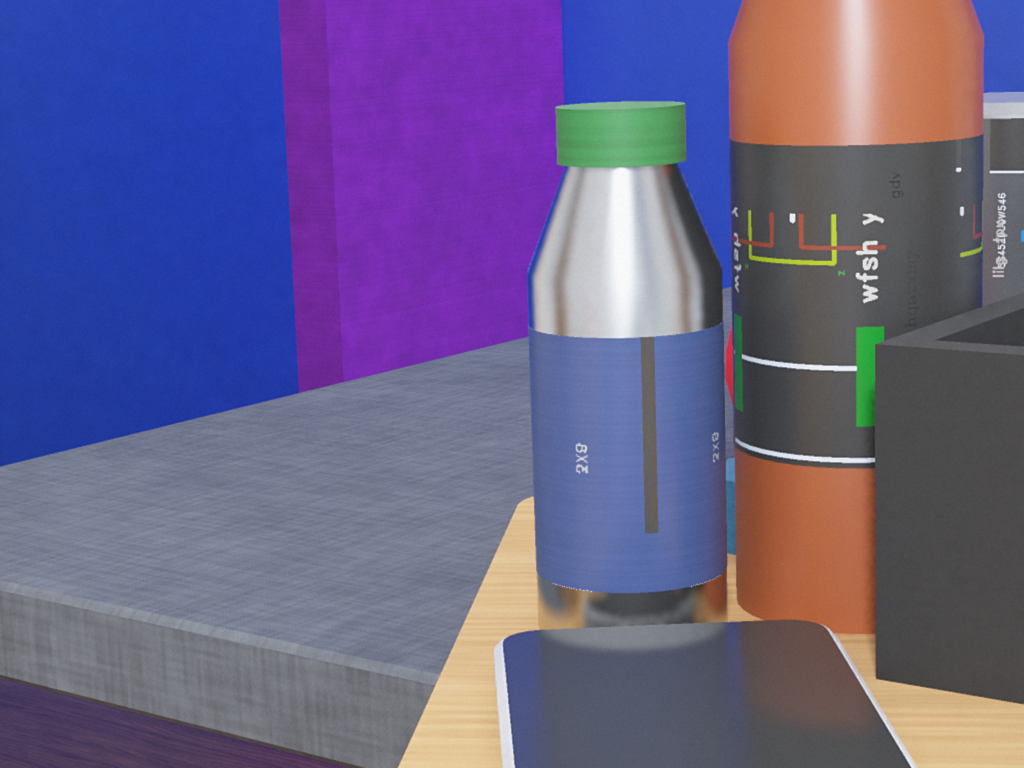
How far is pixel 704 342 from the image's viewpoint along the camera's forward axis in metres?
0.49

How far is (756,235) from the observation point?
503 millimetres

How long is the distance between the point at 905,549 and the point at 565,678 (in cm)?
7.9

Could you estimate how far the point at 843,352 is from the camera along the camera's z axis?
49.4 cm

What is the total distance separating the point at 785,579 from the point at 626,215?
0.321ft

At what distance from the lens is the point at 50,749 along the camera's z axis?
90.72 inches

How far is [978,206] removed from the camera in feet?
1.65

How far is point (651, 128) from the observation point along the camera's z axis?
48.3cm

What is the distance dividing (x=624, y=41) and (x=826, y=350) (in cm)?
289.7

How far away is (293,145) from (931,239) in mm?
2352

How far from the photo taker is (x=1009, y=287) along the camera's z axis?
73.6 centimetres

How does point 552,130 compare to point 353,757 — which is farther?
point 552,130

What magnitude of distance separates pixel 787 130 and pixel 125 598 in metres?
0.21

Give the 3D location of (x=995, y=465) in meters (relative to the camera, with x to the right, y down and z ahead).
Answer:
(0.101, 0.017, 0.448)

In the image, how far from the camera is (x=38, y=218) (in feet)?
11.74

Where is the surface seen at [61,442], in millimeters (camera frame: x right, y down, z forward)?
(-766, 99, 3645)

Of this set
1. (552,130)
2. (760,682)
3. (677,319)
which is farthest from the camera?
(552,130)

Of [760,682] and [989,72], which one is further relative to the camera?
[989,72]

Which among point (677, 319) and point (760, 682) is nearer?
point (760, 682)

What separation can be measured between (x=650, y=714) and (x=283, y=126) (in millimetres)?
3102

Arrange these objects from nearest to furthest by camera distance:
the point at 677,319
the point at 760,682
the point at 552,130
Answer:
the point at 760,682 → the point at 677,319 → the point at 552,130

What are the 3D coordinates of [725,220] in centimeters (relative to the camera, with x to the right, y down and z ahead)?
(33.5, -25.7, 336.5)

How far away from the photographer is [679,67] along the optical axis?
3334 mm
